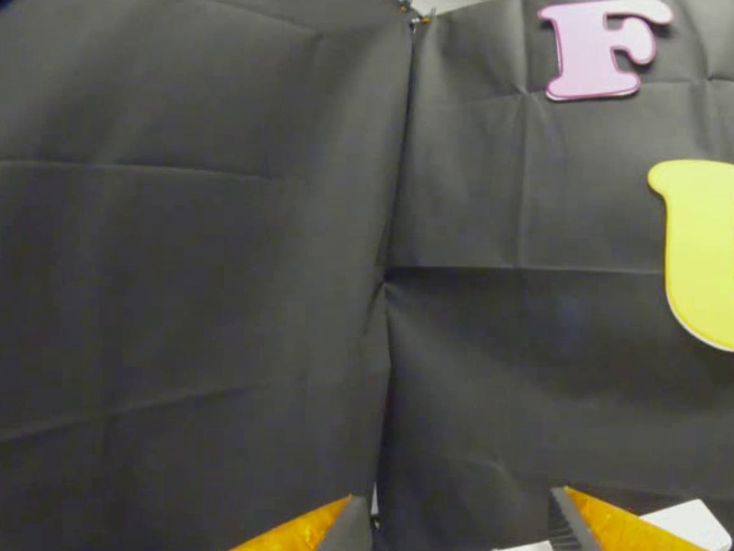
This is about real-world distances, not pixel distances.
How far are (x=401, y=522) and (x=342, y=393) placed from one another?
0.404 meters

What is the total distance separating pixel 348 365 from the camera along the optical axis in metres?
0.778

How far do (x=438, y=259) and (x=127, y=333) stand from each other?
56.7cm

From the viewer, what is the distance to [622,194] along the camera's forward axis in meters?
0.542

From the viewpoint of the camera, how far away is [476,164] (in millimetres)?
757

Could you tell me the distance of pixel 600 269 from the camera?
1.801ft

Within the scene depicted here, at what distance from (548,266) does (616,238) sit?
4.97 inches

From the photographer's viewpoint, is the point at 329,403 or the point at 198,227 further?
the point at 329,403

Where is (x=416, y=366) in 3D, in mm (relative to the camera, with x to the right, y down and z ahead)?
(95, 202, 765)

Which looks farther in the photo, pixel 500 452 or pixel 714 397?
pixel 500 452

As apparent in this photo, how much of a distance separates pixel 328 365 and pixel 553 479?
475 millimetres

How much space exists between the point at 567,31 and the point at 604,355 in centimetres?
77.8

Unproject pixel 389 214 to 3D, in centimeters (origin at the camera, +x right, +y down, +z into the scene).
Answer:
(4.4, -14.9, 86.4)

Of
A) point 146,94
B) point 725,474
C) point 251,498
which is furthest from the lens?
point 251,498

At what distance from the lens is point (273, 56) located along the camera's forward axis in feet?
2.212

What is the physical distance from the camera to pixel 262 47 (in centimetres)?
65.7

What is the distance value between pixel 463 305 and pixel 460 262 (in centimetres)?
9.2

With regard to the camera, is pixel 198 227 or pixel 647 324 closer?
pixel 647 324

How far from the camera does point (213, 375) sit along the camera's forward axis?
598 millimetres

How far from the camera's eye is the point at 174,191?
568 mm

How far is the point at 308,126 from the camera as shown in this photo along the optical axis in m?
0.733

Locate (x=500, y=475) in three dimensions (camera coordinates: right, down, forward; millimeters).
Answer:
(229, 408, 614)

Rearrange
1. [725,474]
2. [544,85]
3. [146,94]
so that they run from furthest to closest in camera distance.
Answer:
1. [544,85]
2. [146,94]
3. [725,474]
